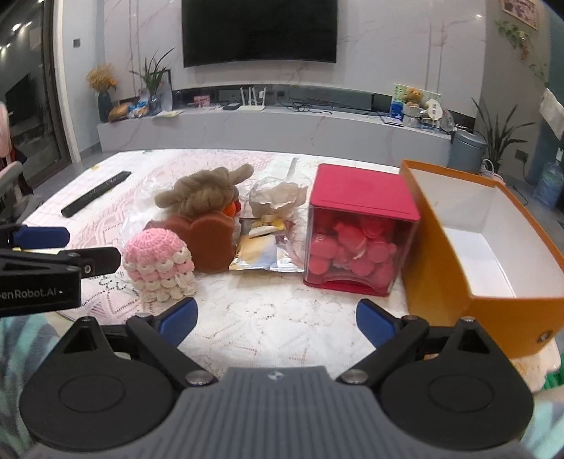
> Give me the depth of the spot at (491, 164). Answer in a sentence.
The depth of the spot at (491, 164) is 1367 mm.
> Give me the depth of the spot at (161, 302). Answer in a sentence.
The depth of the spot at (161, 302) is 296 mm.
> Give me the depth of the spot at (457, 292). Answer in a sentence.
The depth of the spot at (457, 292) is 173 mm.
